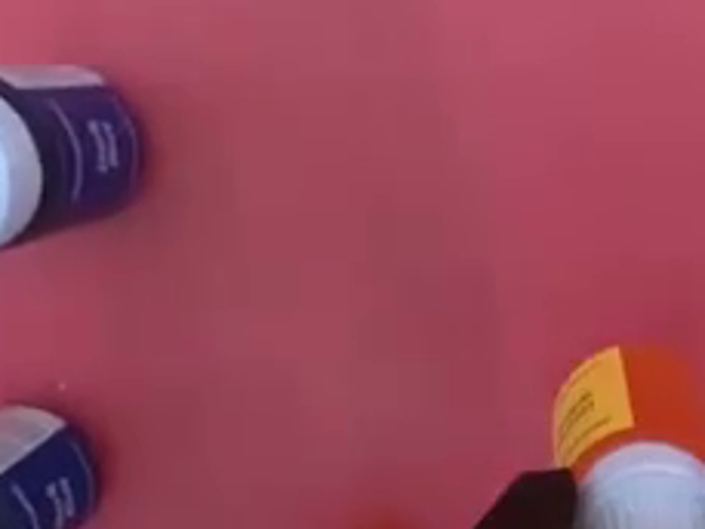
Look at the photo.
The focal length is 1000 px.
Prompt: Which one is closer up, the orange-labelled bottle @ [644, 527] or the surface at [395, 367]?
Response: The orange-labelled bottle @ [644, 527].

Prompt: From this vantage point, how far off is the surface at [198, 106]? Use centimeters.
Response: ~12.8 centimeters.

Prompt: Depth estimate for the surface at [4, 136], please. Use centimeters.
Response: ~10.2 centimeters.

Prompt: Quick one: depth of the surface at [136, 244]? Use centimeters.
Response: ~13.3 centimeters.

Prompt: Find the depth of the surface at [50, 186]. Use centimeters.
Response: ~10.9 centimeters.

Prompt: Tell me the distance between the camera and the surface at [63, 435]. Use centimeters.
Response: ~13.3 centimeters.

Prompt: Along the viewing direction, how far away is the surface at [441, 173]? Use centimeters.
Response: ~12.3 centimeters.

